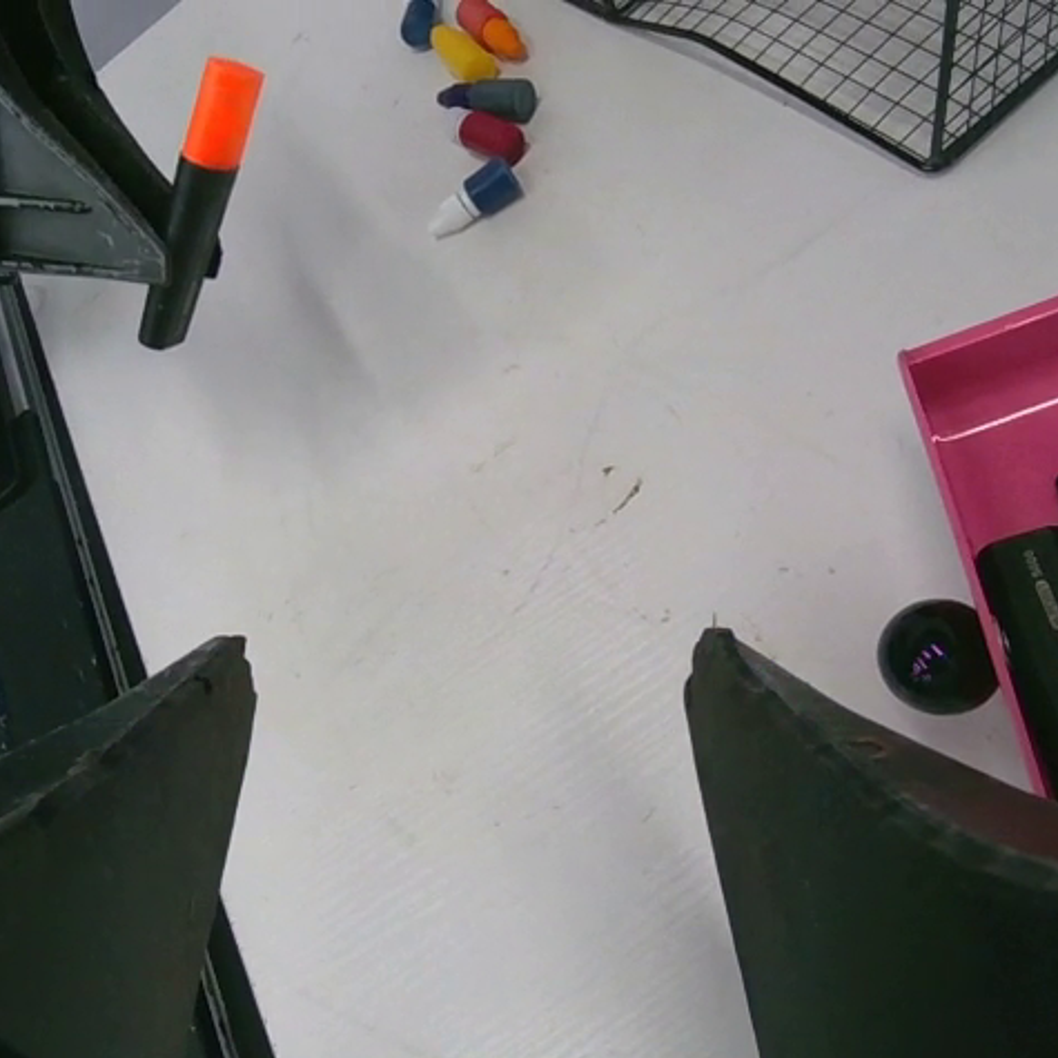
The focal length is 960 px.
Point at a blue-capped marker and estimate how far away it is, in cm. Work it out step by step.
Pixel: (493, 190)
Opposite edges: (430, 221), (513, 175)
Size in the image = √((513 − 430)² + (221 − 175)²) = 95 px
True size ≈ 5.0 cm
Distance = focal length × true size / size in the image = 960 × 5.0 / 95 = 50.5 cm
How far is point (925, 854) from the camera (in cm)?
7.2
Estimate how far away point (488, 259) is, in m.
0.48
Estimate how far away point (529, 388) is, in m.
0.44
